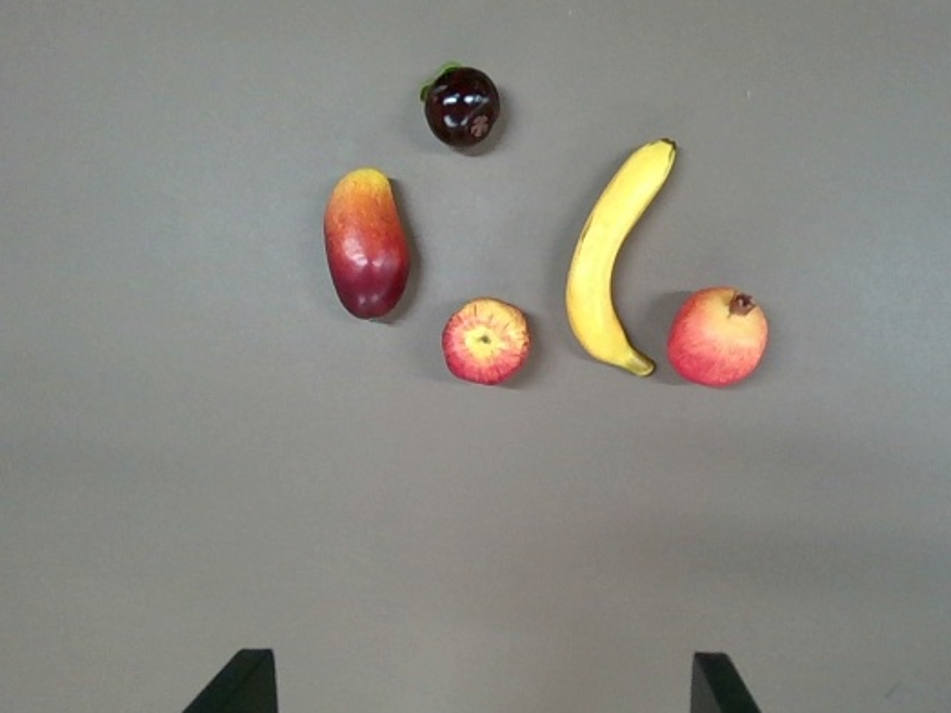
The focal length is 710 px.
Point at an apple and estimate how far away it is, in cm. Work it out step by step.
Position in the image: (717, 337)
Edges: (717, 288), (717, 386)
Size in pixels = 386 − 288 = 98 px
Physical size ≈ 7.6 cm
Depth = focal length × physical size ÷ size in pixels = 710 × 7.6 ÷ 98 = 55.1 cm
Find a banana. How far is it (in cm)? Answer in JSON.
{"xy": [640, 177], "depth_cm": 55.8}
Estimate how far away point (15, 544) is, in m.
0.681
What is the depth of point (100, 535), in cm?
67.4
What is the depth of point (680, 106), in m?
0.582
